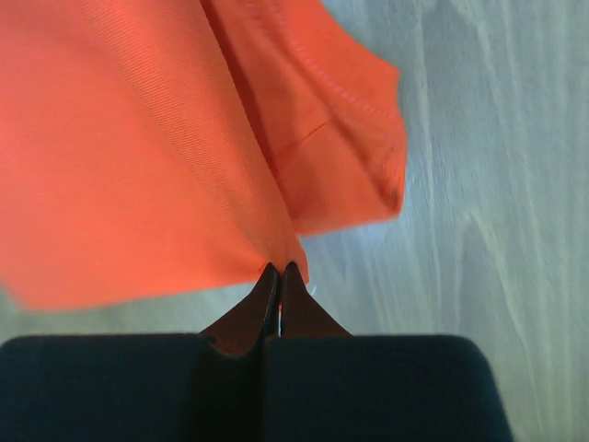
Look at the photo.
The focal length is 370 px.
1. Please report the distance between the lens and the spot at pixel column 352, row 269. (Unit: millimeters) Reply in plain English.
The distance from the camera to the spot at pixel column 352, row 269 is 209 mm.
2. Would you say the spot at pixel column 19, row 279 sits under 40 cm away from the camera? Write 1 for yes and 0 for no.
1
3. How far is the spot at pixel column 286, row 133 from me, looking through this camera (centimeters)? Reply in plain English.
Measured from the camera, the spot at pixel column 286, row 133 is 17.4 cm away.
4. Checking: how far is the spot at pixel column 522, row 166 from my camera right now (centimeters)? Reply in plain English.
The spot at pixel column 522, row 166 has a depth from the camera of 17.9 cm.
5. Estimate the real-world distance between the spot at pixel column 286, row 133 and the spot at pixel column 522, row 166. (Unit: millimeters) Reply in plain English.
The distance of the spot at pixel column 286, row 133 from the spot at pixel column 522, row 166 is about 118 mm.
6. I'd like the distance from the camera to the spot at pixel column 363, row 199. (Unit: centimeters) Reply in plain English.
The distance between the lens and the spot at pixel column 363, row 199 is 18.6 cm.
